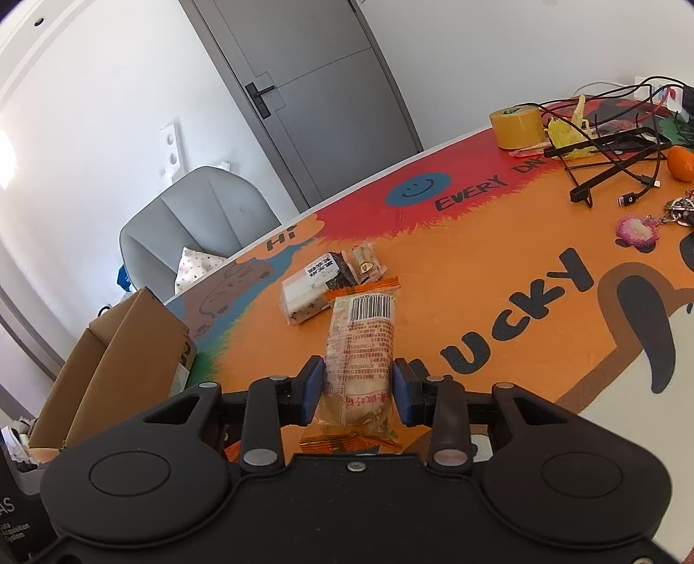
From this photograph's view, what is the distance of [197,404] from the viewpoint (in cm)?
7.5

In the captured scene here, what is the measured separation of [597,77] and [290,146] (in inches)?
62.67

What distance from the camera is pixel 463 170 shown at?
408 millimetres

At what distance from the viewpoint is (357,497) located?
47mm

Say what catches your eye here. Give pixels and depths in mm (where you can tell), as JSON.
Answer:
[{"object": "clear-wrapped rice cake pack", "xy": [310, 289]}, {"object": "long barcoded snack bar", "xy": [362, 347], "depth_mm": 143}]

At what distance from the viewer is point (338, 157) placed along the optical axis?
182.3 centimetres

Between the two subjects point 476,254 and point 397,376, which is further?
point 476,254

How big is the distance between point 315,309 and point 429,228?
0.481 ft

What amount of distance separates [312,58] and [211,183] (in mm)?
1150

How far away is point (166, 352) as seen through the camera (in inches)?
11.07

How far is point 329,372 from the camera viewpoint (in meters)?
0.138

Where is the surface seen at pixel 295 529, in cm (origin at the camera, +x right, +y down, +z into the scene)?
(-0.9, 3.8, 3.9)

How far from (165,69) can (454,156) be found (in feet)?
5.898

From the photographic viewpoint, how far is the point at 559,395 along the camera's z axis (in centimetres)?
14.8

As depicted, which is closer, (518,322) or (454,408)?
(454,408)

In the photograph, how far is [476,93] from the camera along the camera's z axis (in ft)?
3.295

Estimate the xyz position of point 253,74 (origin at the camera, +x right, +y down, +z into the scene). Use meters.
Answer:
(-0.567, -1.168, 1.444)

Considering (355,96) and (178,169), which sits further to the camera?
(355,96)
